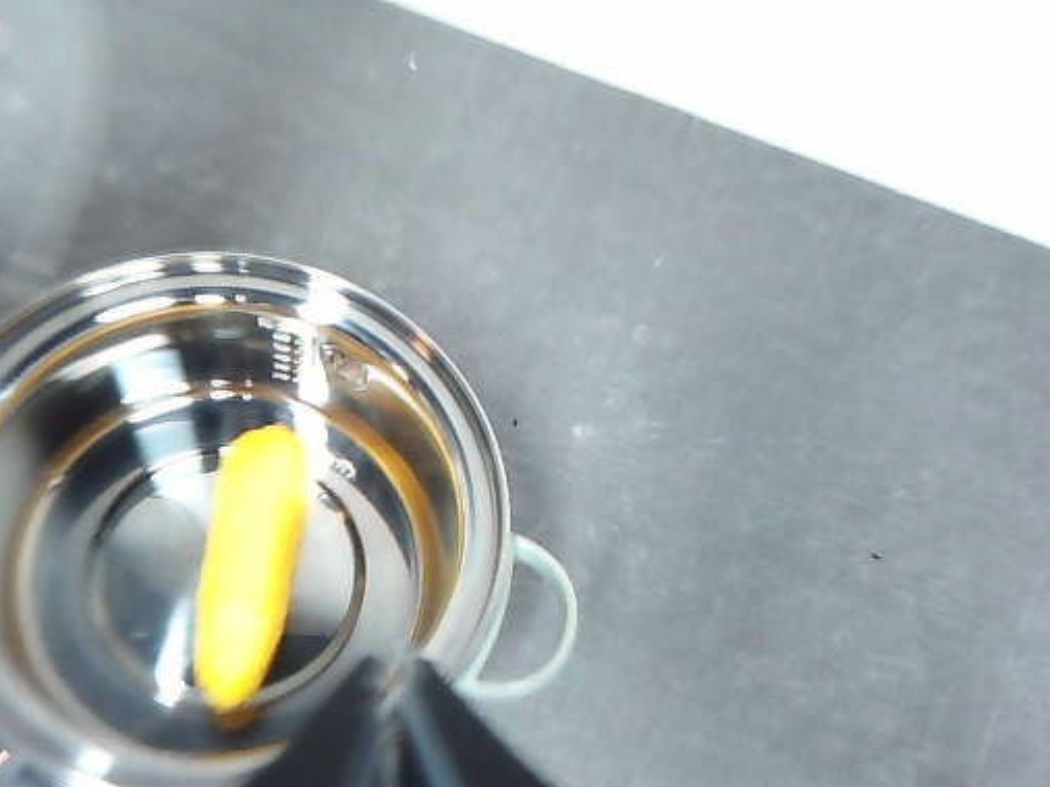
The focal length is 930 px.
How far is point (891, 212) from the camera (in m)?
0.66
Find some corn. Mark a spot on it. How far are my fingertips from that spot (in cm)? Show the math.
Where the fingertips would meet: at (401, 675), depth ≈ 13.4 cm
Corn: at (254, 534), depth ≈ 43.9 cm
Ahead = object depth - fingertip depth = 43.9 - 13.4 = 30.5 cm
Right of the fingertips ≈ -7.0 cm
Down from the fingertips ≈ -0.7 cm
Straight-line distance = √(ahead² + right² + down²) = √(30.5² + (-7.0)² + (-0.7)²) = 31.3 cm
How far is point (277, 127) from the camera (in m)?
0.62
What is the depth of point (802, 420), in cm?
58.6
